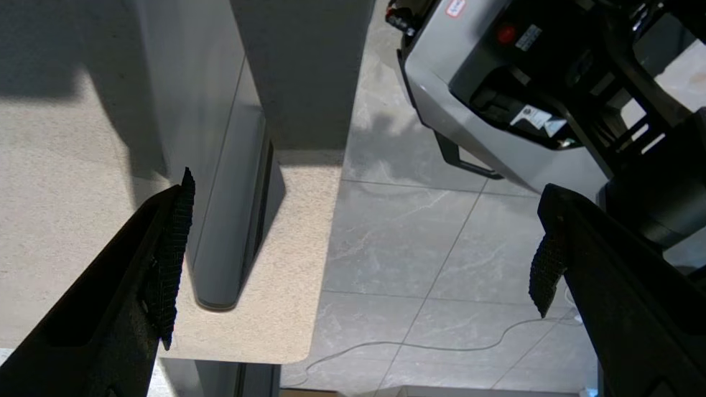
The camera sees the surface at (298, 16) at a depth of 9.2 centimetres.
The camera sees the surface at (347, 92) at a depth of 10.6 centimetres.
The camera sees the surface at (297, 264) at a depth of 16.0 centimetres.
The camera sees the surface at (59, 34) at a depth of 9.8 centimetres.
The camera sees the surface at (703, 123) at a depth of 52.9 centimetres.
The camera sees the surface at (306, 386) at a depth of 208.6 centimetres.
